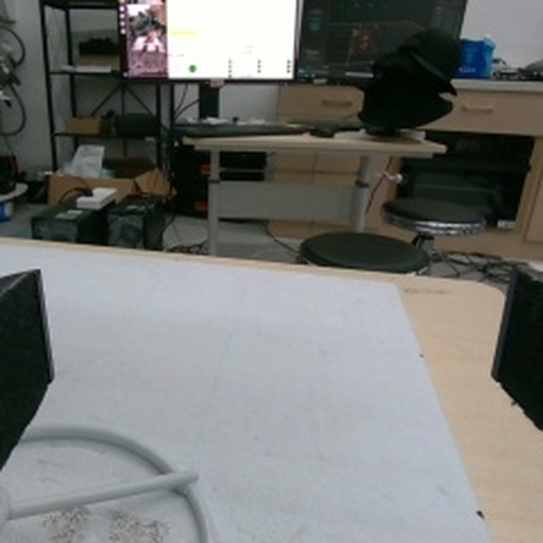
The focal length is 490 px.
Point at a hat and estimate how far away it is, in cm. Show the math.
Location: (403, 105)
Opposite edges: (410, 37), (410, 127)
Size in the image = 127 - 37 = 90 px
Real size ≈ 25.6 cm
Depth = focal length · real size / size in the image = 490 · 25.6 / 90 = 139.4 cm
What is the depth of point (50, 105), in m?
2.99
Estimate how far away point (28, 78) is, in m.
3.22
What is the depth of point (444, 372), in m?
0.33
